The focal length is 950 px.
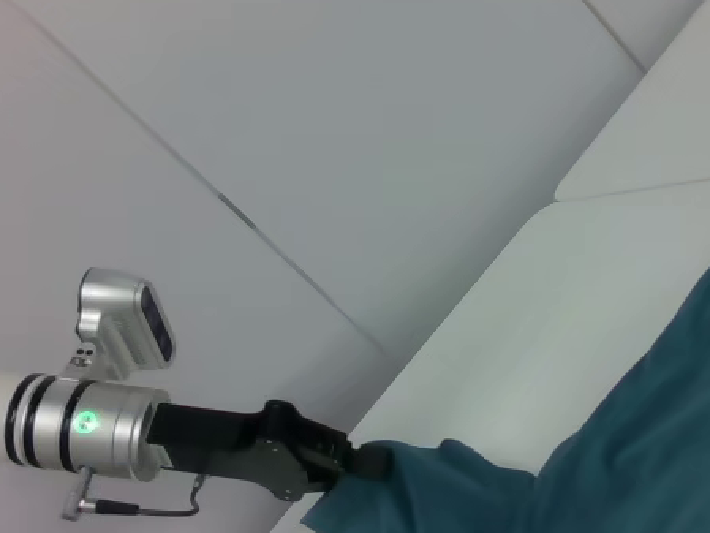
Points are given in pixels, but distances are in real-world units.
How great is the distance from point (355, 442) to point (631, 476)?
39.4cm

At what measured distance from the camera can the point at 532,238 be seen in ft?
2.868

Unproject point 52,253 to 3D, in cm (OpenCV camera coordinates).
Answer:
(-26.1, -1.1, 84.6)

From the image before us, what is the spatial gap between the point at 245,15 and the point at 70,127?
18.5 centimetres

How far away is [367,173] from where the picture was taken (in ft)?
3.024

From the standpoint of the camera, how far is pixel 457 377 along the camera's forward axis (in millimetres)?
775

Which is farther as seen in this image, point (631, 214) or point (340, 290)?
point (340, 290)

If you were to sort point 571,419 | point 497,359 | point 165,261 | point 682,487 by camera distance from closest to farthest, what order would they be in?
point 682,487 < point 571,419 < point 497,359 < point 165,261

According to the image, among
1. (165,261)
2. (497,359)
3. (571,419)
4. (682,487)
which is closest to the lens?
(682,487)

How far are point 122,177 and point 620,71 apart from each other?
510mm

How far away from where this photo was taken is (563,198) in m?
0.884

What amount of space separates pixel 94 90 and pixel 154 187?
0.096 meters

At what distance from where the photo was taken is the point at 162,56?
0.861 meters

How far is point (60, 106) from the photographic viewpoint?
0.841 m

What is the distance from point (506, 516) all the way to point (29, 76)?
0.553 metres

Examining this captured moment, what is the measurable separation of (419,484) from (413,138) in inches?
17.33

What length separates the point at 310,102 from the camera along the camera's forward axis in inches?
35.48

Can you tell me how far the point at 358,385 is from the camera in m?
0.934

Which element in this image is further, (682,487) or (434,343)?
(434,343)

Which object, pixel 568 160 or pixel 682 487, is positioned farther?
pixel 568 160

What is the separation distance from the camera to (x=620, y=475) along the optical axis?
48.1cm

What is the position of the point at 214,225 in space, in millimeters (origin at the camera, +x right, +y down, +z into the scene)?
(-129, -38, 886)

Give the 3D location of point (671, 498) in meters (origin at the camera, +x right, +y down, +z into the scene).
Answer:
(0.151, 0.111, 0.453)
